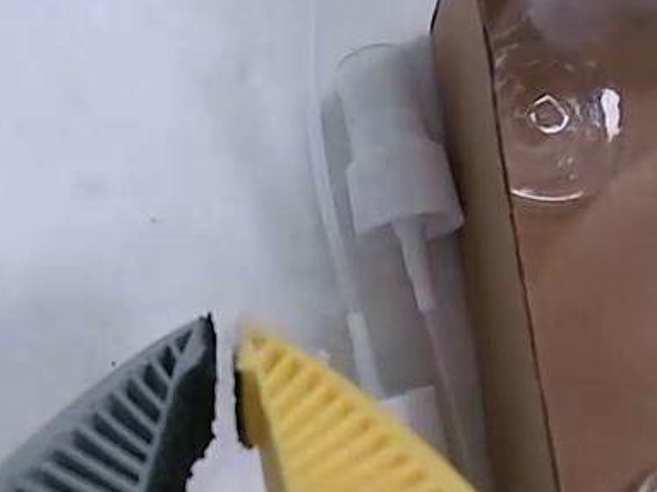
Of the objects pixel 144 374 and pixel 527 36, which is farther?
pixel 527 36

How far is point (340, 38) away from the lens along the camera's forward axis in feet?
0.623

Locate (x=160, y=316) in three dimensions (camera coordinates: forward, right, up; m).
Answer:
(0.170, -0.037, -0.016)

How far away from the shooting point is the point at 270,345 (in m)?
0.128

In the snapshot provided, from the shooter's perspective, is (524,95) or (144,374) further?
(524,95)

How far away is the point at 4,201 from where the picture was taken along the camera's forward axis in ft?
0.575

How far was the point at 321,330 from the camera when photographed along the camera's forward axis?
0.561 feet

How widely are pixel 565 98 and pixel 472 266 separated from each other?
0.053 m

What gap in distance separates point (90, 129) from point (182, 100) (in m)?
0.023

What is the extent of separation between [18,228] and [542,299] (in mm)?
119

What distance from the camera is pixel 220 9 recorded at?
19.1 cm

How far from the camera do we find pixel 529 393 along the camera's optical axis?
5.13 inches

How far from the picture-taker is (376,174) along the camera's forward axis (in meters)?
0.162

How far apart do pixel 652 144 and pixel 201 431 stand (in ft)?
0.417

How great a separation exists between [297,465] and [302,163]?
0.094 metres

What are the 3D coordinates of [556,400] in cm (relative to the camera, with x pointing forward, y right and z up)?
(16.8, 4.8, -3.2)

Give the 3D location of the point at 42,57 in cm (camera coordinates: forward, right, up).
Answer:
(18.5, -7.0, 4.6)

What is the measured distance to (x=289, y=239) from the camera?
17.6 cm

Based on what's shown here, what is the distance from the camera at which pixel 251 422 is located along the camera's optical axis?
0.120 meters

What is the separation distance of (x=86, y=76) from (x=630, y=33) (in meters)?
0.132
